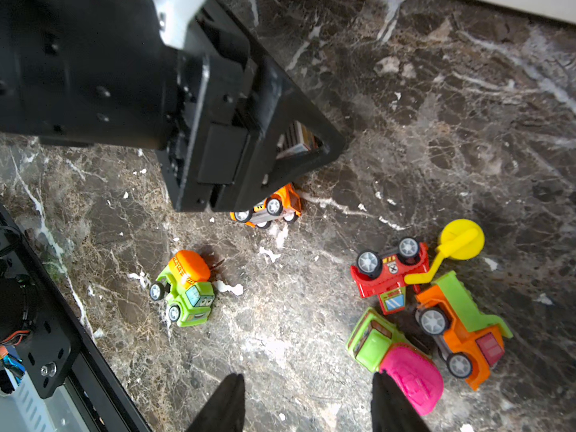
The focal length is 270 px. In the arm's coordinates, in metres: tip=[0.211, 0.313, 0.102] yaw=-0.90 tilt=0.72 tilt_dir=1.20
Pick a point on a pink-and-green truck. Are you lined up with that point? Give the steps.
Pink-and-green truck: pixel (393, 357)
Going straight down, the gripper lands at: (353, 337)
Offset right in the image ≈ 0.024 m
Offset up in the image ≈ -0.004 m
Image right, in the arm's axes = (cos(yaw), sin(yaw)) = (cos(-0.90), sin(-0.90)) = (0.622, -0.783)
Image up, in the arm's axes = (-sin(yaw), cos(yaw)) = (0.783, 0.622)
Move = offset right * image right + offset up * image up = 0.024 * (0.622, -0.783) + (-0.004) * (0.783, 0.622) = (0.012, -0.021) m
New position = tip + move = (0.211, 0.313) + (0.012, -0.021) = (0.223, 0.292) m
Length of the move = sqrt(0.012^2 + (-0.021)^2) = 0.024 m
Lined up (within 0.02 m)? 0.024 >= 0.02, so no
